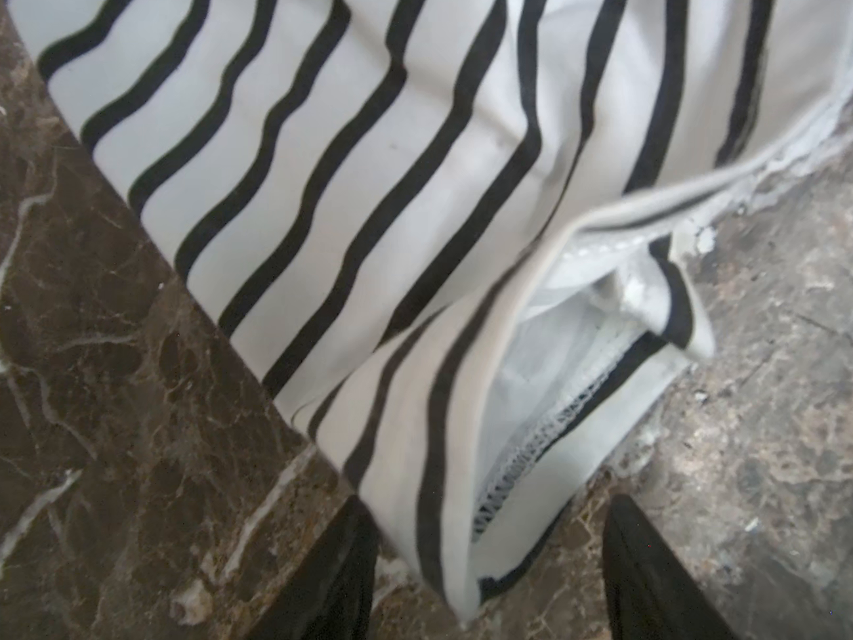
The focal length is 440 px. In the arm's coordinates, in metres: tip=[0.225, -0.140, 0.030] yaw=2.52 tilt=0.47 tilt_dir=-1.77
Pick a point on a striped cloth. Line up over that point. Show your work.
Striped cloth: pixel (409, 97)
Going straight down, the gripper lands at: (504, 467)
Gap right in the image ≈ -0.024 m
Gap up in the image ≈ 0.092 m
Image right, in the arm's axes = (cos(yaw), sin(yaw)) = (cos(2.52), sin(2.52)) = (-0.813, 0.582)
Image up, in the arm's axes = (-sin(yaw), cos(yaw)) = (-0.582, -0.813)
Move = gap right · image right + gap up · image up = -0.024 · (-0.813, 0.582) + 0.092 · (-0.582, -0.813) = (-0.034, -0.089) m
Goal = tip + move = (0.225, -0.140) + (-0.034, -0.089) = (0.191, -0.229) m
Distance to move = √((-0.034)² + (-0.089)²) = 0.095 m
Already lined up (within 0.02 m)? 0.095 ≥ 0.02, so no
